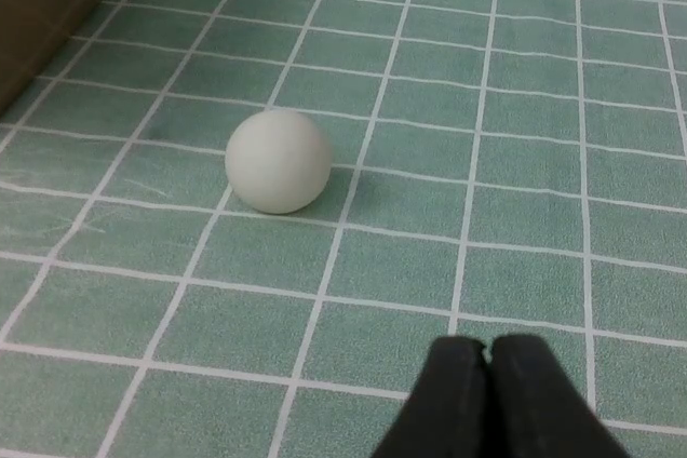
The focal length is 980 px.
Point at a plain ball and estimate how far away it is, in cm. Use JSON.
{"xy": [279, 156], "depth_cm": 36.3}
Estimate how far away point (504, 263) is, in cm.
37.6
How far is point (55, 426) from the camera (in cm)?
29.3
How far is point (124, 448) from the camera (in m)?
0.289
